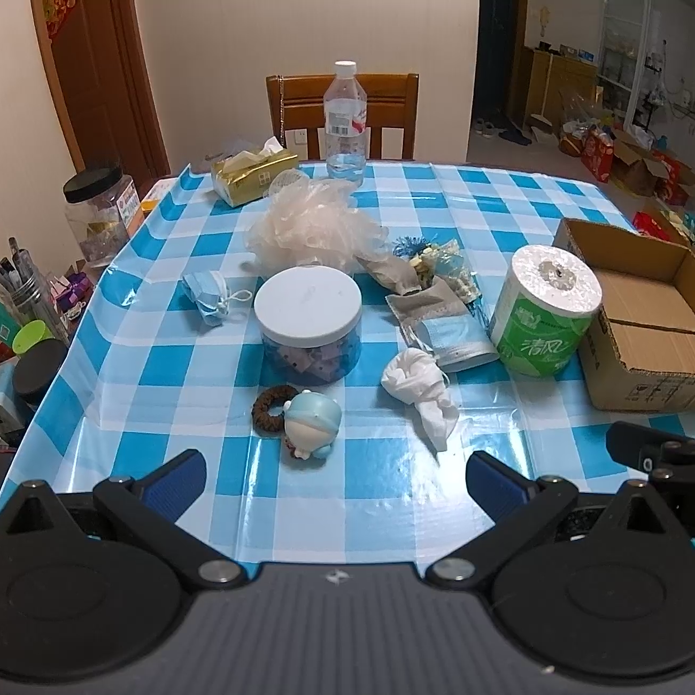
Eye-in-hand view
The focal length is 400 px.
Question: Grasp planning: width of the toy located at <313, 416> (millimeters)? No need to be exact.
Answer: 45 millimeters

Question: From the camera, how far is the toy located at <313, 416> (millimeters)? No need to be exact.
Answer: 320 millimeters

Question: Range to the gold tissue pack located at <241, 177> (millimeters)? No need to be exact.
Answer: 595 millimeters

